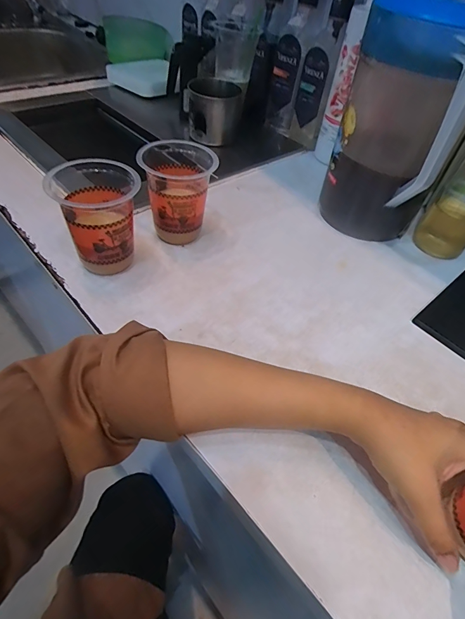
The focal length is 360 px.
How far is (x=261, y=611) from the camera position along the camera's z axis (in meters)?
0.851

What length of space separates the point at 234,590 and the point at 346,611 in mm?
820

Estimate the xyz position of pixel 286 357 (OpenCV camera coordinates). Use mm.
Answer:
(56, 50, 377)

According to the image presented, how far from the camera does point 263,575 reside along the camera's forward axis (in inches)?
34.28

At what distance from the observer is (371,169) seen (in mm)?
484

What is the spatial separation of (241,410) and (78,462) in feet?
0.393

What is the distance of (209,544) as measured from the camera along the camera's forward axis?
3.055 feet

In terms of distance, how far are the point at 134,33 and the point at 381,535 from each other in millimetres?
1146

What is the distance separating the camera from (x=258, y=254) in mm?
487

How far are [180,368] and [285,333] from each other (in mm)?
158

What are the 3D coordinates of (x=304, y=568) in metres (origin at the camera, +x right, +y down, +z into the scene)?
(0.051, 0.182, 0.254)

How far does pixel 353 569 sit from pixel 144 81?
101.1 centimetres

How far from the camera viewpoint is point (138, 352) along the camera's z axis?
280mm

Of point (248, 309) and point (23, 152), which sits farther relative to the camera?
point (23, 152)

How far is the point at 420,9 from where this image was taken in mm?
379

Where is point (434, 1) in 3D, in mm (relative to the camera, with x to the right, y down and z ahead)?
(214, -326, 381)

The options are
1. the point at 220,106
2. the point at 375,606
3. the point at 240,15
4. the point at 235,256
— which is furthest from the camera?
the point at 240,15

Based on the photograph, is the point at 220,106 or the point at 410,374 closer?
the point at 410,374

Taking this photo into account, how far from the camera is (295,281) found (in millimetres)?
457

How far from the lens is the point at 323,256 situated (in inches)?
19.73

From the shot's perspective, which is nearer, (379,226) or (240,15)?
(379,226)

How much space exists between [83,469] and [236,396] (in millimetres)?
120

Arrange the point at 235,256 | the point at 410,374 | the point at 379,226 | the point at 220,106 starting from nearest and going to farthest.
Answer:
1. the point at 410,374
2. the point at 235,256
3. the point at 379,226
4. the point at 220,106
